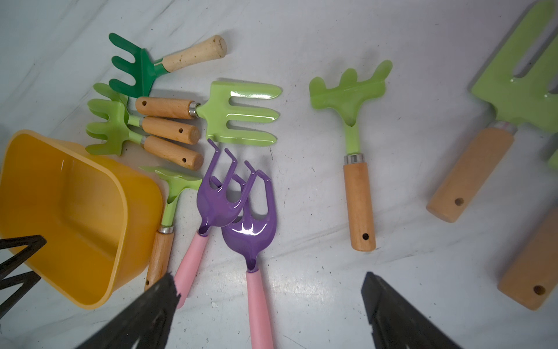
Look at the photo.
Report the depth value at the storage box at [75, 212]. In cm, please. Format: JSON
Answer:
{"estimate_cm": 32.7}
does the spot at pixel [214, 336] sit further than 60 centimeters away from the lens
Format: JSON
Answer:
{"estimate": false}
Find which of the spot at pixel [484, 262] and the spot at pixel [190, 200] lies farther from the camera. Format: JSON
Answer:
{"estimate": "spot at pixel [190, 200]"}
